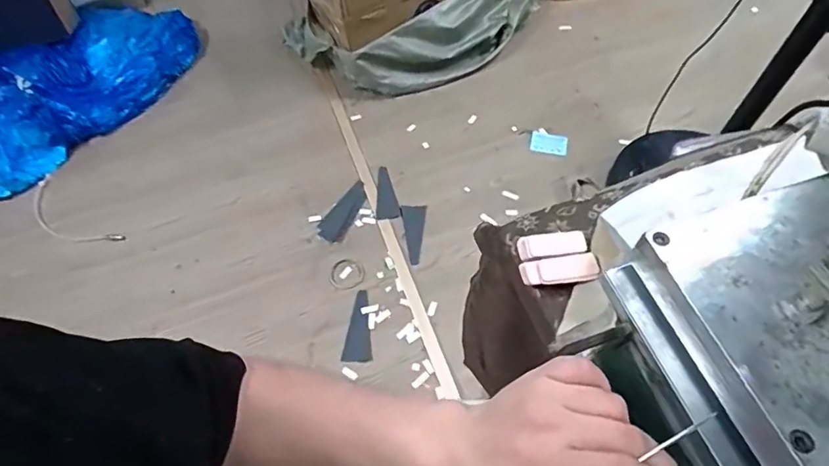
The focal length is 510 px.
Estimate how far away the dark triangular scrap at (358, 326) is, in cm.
127.0
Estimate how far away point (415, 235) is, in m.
1.388
